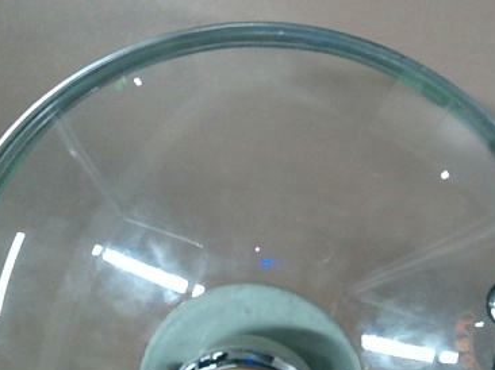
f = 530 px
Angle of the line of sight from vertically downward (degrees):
15
